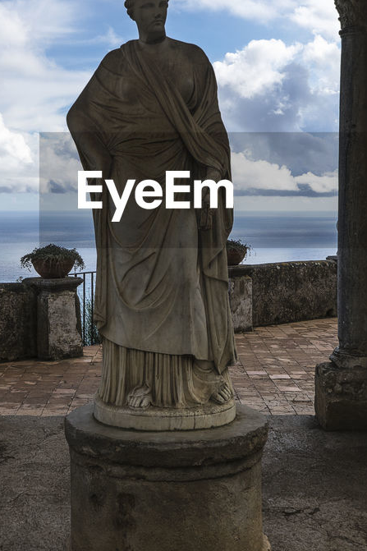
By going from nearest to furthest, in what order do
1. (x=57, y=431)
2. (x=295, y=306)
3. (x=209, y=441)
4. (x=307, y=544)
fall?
(x=209, y=441), (x=307, y=544), (x=57, y=431), (x=295, y=306)

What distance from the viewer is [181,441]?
3.10 meters

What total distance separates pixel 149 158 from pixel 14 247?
50.4m

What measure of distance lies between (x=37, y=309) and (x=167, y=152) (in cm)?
583

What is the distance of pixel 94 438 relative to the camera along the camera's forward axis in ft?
10.3

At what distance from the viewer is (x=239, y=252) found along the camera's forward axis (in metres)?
10.3

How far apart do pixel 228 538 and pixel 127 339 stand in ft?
2.86

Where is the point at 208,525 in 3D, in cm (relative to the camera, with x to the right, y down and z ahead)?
(10, 97, 320)

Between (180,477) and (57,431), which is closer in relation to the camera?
(180,477)

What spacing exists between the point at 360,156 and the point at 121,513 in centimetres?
379

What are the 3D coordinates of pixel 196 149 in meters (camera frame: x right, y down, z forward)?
(0.06, -0.53, 3.26)

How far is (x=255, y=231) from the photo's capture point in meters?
78.8

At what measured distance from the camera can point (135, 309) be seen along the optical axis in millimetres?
3216

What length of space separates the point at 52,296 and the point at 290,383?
2.80 metres

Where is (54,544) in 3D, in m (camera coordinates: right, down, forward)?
(-0.64, 1.31, 3.99)

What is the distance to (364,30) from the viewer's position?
237 inches

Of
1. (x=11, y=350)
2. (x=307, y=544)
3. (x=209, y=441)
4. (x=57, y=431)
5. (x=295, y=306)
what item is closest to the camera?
(x=209, y=441)

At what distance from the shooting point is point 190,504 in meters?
3.17

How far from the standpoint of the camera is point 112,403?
328 centimetres

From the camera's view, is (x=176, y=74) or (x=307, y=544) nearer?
(x=176, y=74)

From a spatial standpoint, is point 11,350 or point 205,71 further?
point 11,350

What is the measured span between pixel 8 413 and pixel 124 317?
11.9ft

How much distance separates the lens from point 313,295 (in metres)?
11.3
